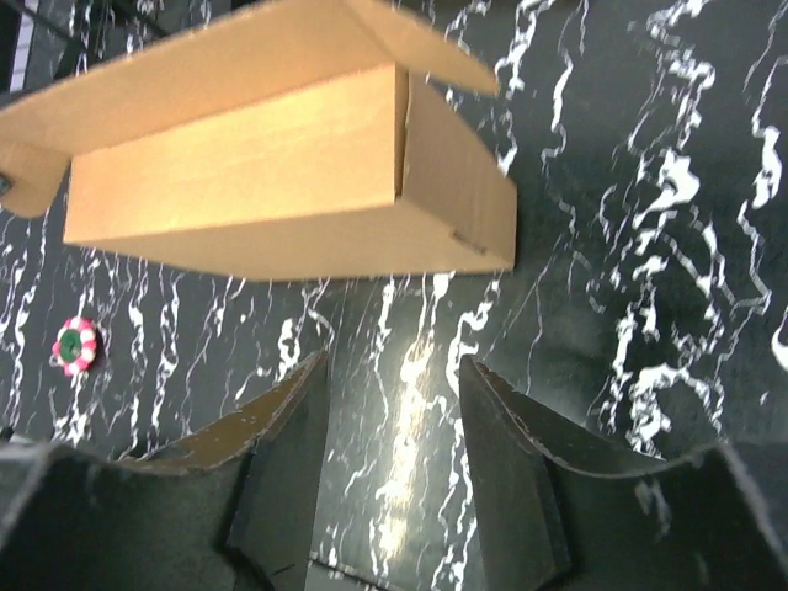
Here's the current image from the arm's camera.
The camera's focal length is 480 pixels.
Report the distance the made-up cardboard box located at <277, 142> lies ahead of the fingertips along the gripper's heading.
A) 0.256 meters B) 0.126 meters
Answer:
B
How far do the fingertips need to slide left or right to match up with the made-up cardboard box located at <277, 142>?
A) 0.056 meters to the right B) 0.056 meters to the left
Answer:
B
